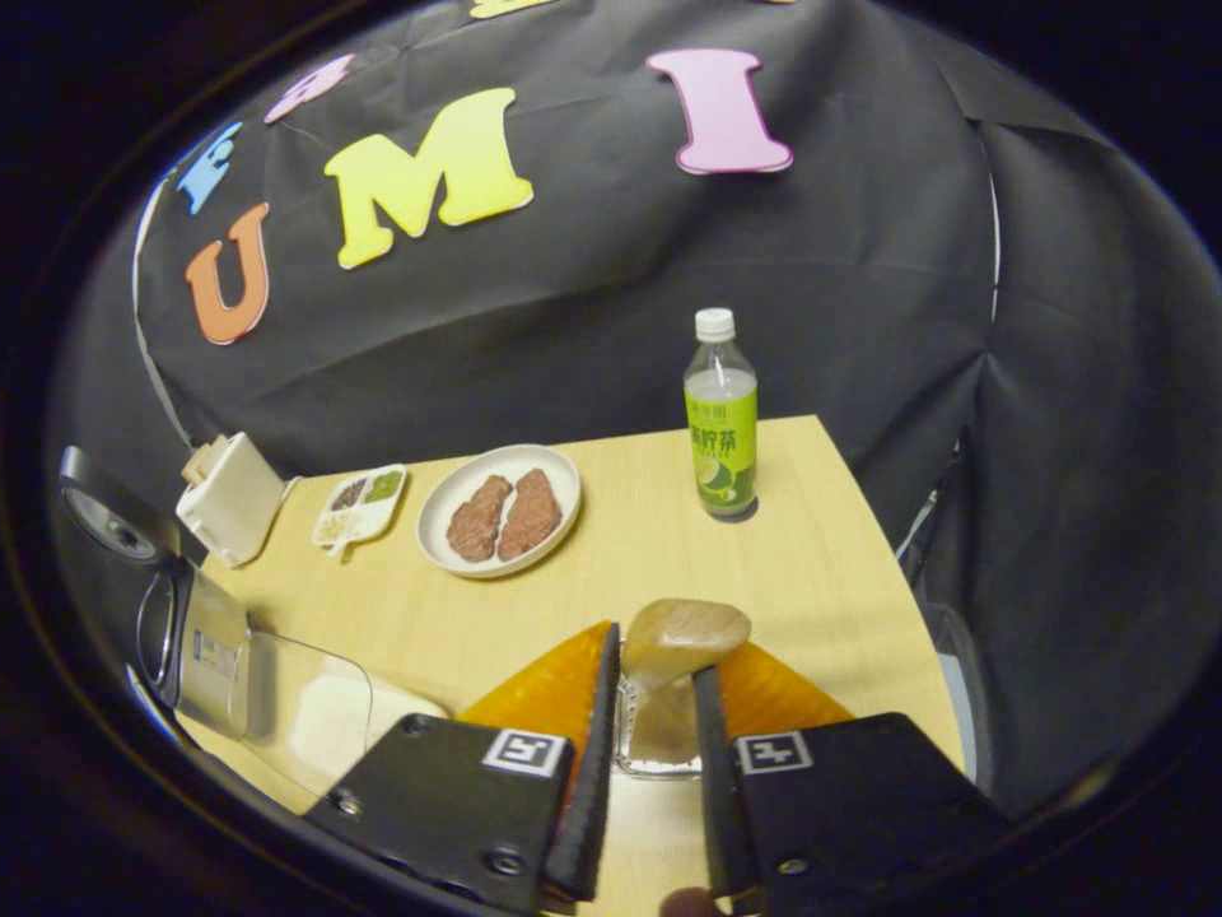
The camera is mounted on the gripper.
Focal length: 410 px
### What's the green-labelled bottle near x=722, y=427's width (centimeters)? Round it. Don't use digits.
Six centimetres.

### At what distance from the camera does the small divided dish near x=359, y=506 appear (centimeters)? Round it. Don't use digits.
Fifty centimetres.

